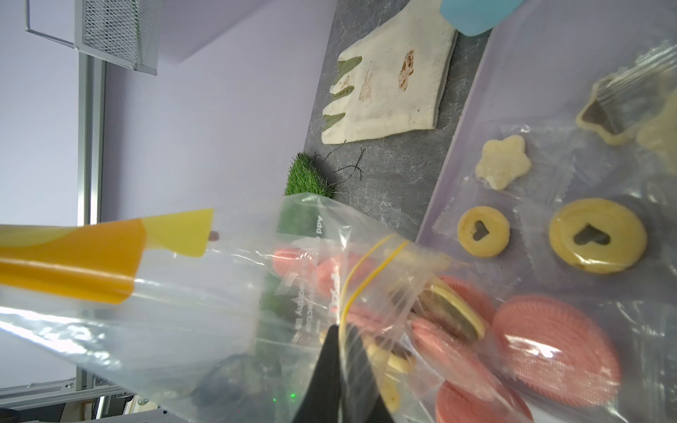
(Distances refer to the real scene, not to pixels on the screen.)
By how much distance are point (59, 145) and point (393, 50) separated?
59.0 cm

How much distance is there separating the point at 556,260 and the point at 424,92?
0.520 feet

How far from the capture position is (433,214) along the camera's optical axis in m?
0.19

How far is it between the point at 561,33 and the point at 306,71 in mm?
493

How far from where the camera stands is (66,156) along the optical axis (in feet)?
1.42

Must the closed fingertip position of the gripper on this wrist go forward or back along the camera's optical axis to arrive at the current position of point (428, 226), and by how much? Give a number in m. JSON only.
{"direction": "forward", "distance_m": 0.096}

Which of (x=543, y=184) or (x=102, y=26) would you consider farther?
(x=102, y=26)

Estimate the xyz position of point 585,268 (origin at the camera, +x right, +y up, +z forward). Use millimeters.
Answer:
(112, -27, 108)

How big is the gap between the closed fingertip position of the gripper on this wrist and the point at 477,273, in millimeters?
108

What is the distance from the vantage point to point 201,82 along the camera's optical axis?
48.6 cm

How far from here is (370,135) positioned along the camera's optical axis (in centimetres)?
28.9

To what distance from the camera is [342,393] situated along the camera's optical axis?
6.4 centimetres

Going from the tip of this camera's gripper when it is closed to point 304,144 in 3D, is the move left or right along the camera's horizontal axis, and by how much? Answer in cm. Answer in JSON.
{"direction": "left", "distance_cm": 8.1}

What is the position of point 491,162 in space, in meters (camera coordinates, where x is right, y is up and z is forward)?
(0.100, 0.026, 0.156)

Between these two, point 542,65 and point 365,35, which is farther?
point 365,35

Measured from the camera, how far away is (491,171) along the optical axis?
155 mm

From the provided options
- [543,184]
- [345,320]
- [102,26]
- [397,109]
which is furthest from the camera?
[102,26]

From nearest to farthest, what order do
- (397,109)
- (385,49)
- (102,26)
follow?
(397,109) → (385,49) → (102,26)

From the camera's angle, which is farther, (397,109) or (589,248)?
(397,109)

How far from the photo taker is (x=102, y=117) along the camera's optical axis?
0.43 metres

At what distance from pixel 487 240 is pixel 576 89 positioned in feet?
0.29

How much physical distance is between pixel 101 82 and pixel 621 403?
667 millimetres

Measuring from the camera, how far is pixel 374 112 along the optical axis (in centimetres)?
28.4

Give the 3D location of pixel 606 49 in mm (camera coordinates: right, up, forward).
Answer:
(130, 71, 115)

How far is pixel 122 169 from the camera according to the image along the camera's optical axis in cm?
47.8

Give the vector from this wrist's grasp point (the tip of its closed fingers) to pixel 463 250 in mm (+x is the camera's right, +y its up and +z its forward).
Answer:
(86, 21, 70)

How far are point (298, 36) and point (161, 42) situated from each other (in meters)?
0.26
